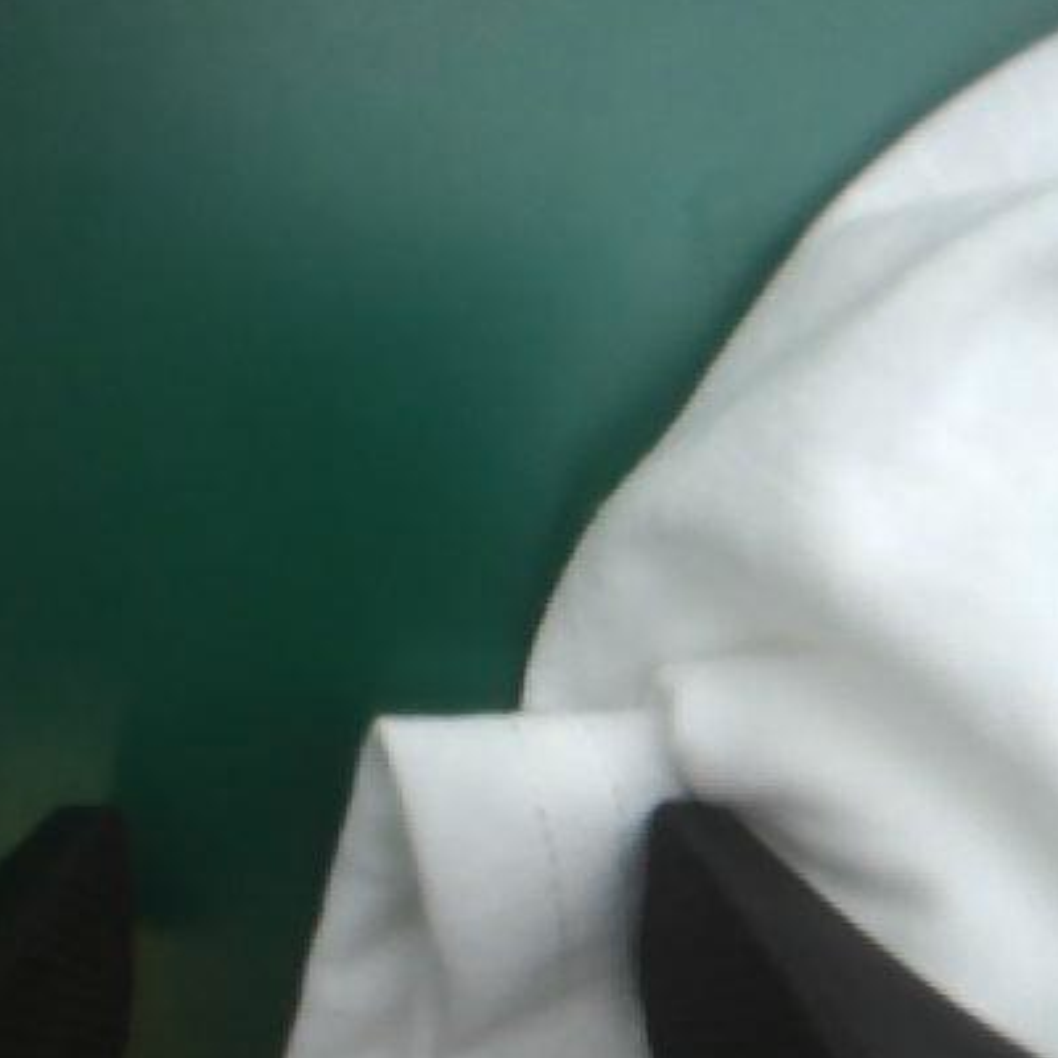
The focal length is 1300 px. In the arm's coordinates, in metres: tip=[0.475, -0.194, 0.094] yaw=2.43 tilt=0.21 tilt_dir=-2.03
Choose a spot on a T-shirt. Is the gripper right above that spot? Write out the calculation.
T-shirt: at (480, 887)
Where the gripper would land: (403, 896)
Error right in the image ≈ 0.007 m
Error up in the image ≈ 0.002 m
Image right, in the arm's axes = (cos(yaw), sin(yaw)) = (cos(2.43), sin(2.43)) = (-0.757, 0.653)
Image up, in the arm's axes = (-sin(yaw), cos(yaw)) = (-0.653, -0.757)
Move = error right × image right + error up × image up = 0.007 × (-0.757, 0.653) + 0.002 × (-0.653, -0.757) = (-0.007, 0.003) m
Target = tip + move = (0.475, -0.194) + (-0.007, 0.003) = (0.468, -0.191) m
Length of the move = √((-0.007)² + 0.003²) = 0.008 m
Lined up (within 0.02 m)? 0.008 < 0.02, so yes
